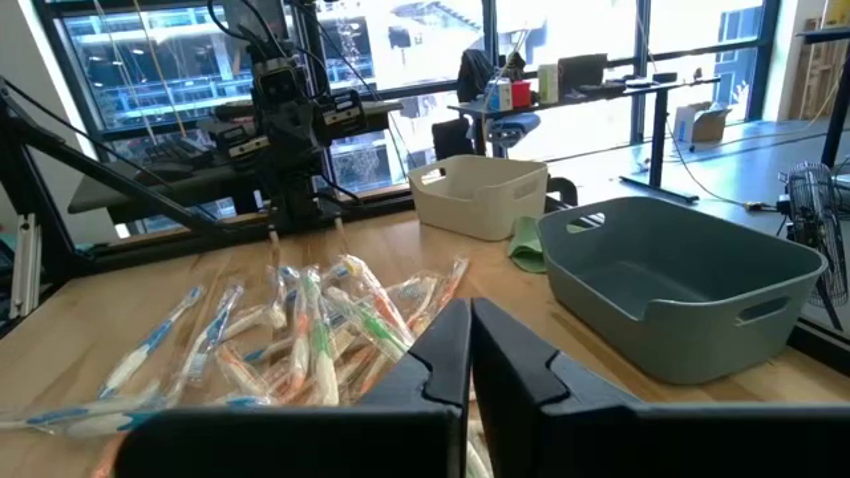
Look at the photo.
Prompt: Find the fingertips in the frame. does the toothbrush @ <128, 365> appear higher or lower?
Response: Lower

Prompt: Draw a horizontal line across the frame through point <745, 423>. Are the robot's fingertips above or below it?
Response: Above

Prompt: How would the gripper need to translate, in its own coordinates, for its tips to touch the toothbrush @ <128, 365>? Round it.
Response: Left by 30 cm / down by 20 cm / forward by 24 cm

